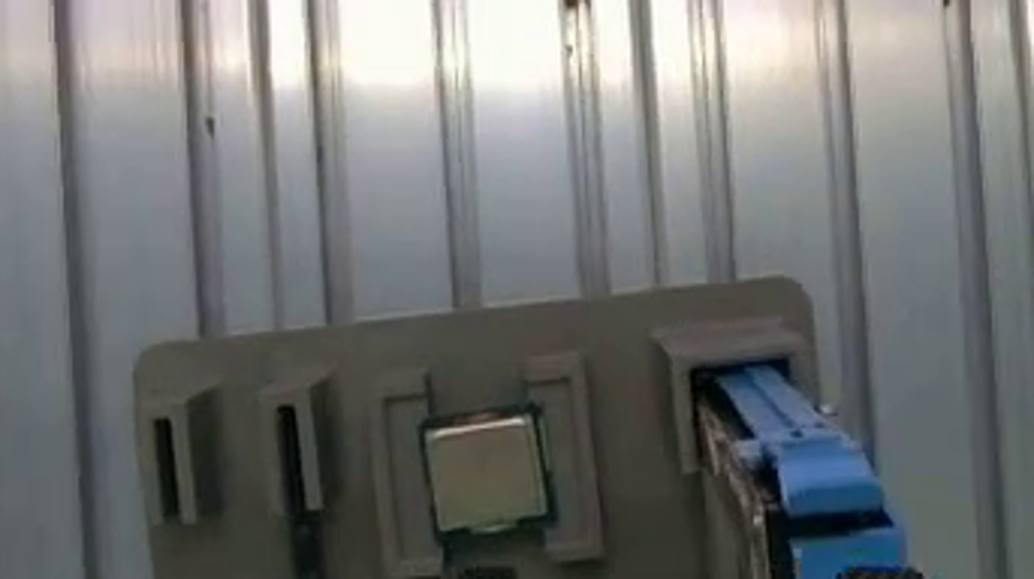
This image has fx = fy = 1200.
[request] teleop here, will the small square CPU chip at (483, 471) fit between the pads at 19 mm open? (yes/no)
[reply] No
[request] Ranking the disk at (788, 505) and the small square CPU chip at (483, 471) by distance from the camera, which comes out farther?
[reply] The small square CPU chip
